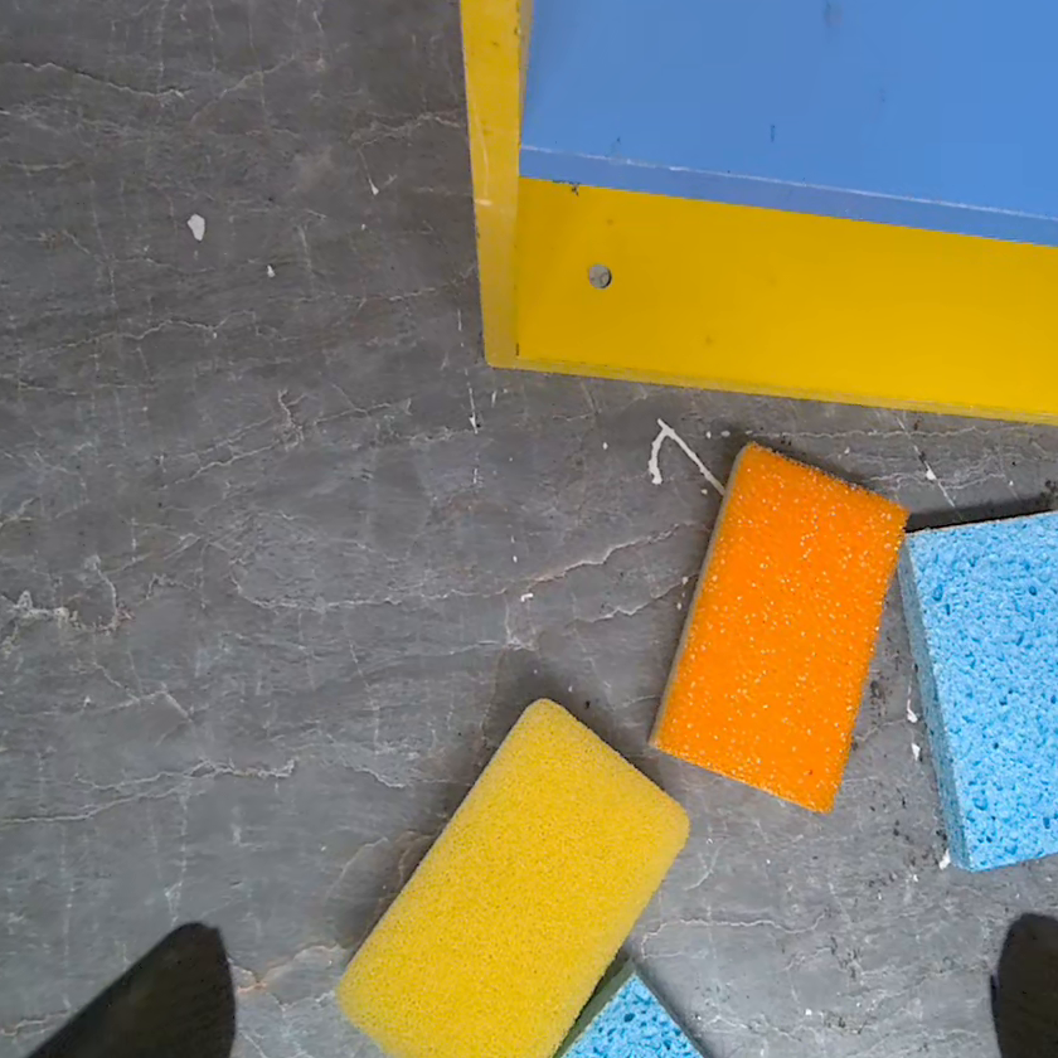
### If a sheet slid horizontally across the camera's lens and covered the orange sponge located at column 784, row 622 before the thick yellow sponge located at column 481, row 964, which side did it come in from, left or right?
Right.

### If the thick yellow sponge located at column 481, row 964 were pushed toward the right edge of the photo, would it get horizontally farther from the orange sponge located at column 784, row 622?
No.

